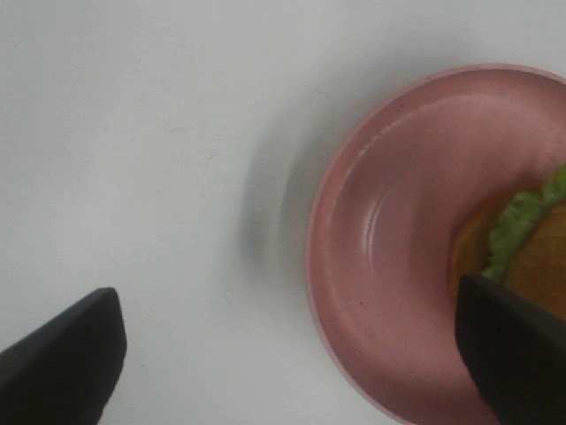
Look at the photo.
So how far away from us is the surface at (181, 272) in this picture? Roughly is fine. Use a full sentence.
The surface at (181, 272) sits 0.25 m from the camera.
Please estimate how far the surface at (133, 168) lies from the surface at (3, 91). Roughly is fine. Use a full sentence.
The surface at (3, 91) lies at a distance from the surface at (133, 168) of about 0.07 m.
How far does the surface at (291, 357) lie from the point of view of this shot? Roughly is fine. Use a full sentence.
The range from the camera to the surface at (291, 357) is 0.26 m.
